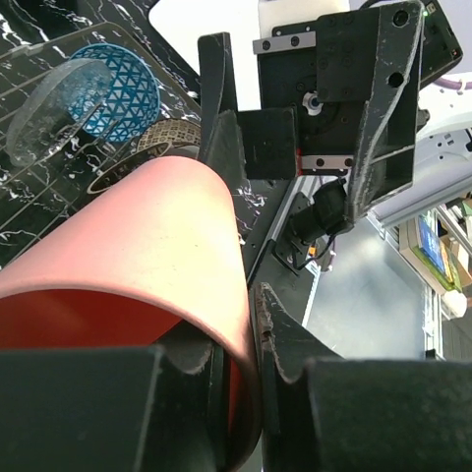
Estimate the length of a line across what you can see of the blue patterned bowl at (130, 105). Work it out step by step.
Real span ≈ 13.4 cm
Opposite edges: (109, 43), (127, 141)
Span in pixels = √((127 - 109)² + (141 - 43)²) = 100 px
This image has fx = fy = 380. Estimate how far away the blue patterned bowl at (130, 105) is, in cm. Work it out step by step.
Distance = focal length · real span / span in pixels = 380 · 13.4 / 100 = 50.9 cm
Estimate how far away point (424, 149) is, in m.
0.560
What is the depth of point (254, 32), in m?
0.715
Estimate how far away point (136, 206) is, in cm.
11.9
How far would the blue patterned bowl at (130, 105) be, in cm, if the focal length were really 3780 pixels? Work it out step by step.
Distance = focal length · real span / span in pixels = 3780 · 13.4 / 100 = 506.5 cm
